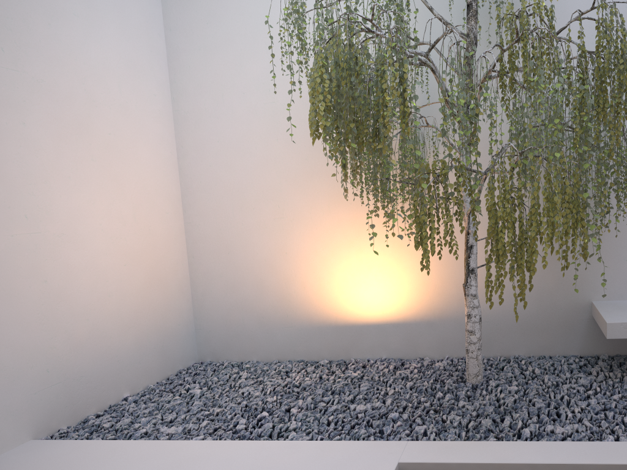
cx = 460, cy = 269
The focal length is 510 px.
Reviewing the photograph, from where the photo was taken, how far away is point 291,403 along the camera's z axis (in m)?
3.22

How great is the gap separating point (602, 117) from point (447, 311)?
1.92 meters

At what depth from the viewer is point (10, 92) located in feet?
9.03

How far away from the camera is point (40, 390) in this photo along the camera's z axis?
9.47 feet

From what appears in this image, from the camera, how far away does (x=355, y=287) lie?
4.04 m

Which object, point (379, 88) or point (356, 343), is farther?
point (356, 343)

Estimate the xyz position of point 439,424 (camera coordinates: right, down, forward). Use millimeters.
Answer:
(-85, 843, 2805)

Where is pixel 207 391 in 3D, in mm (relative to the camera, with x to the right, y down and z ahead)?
(-1694, 832, 3504)

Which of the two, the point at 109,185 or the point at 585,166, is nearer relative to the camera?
the point at 585,166

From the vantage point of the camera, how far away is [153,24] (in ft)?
12.6

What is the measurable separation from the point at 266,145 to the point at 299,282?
3.58 ft

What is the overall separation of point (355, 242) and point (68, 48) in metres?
2.13

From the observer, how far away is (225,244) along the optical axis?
4.12 metres

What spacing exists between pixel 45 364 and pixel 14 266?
581 millimetres

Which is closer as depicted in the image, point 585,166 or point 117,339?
point 585,166

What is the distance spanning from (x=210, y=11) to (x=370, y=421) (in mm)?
3301

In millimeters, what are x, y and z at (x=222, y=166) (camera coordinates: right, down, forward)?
(-1866, -814, 4039)

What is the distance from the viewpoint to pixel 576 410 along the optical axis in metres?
2.87

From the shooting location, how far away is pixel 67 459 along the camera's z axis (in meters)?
2.56

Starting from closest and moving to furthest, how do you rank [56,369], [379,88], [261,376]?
[379,88]
[56,369]
[261,376]

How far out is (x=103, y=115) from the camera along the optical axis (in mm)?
3360

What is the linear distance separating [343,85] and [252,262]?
2.30 m

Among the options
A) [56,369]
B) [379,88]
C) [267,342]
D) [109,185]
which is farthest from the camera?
[267,342]
